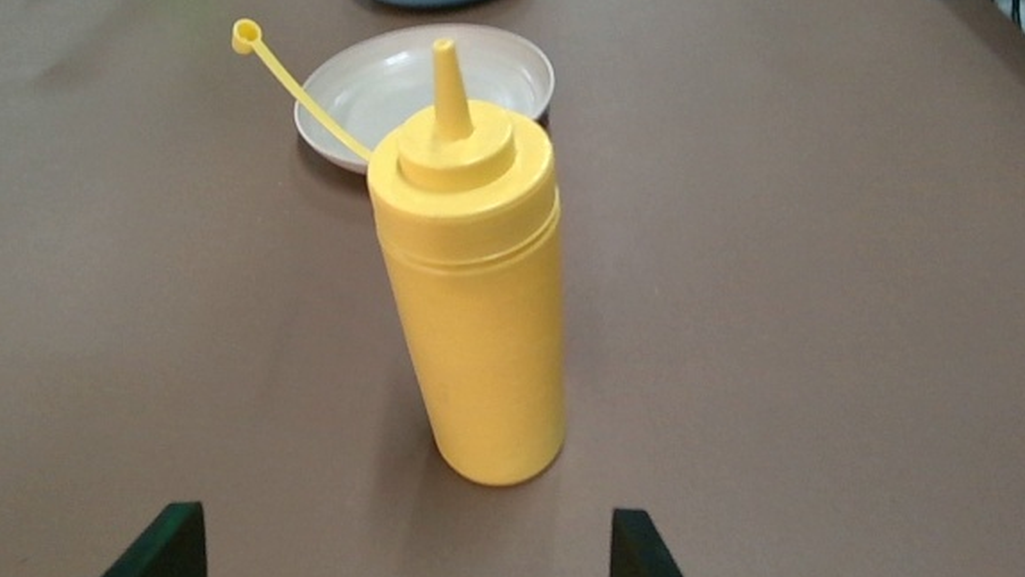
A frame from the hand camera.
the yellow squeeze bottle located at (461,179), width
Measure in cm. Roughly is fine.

6 cm

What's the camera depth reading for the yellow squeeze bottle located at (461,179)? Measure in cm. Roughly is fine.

21 cm

